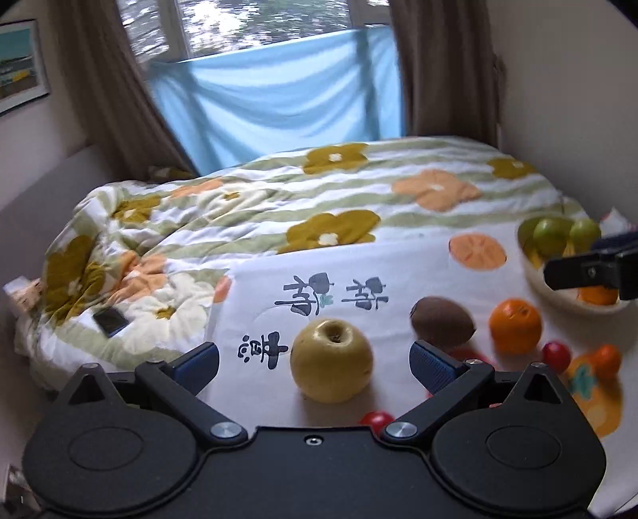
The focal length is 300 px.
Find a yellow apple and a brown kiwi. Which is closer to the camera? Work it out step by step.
Yellow apple: pixel (332, 361), depth: about 22.8 cm
Brown kiwi: pixel (442, 321), depth: about 26.3 cm
Depths: 22.8 < 26.3
Answer: yellow apple
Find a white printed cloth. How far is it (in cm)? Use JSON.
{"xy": [375, 276], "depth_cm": 36.8}
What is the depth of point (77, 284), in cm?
72.4
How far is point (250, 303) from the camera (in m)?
0.37
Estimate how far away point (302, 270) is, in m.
0.40
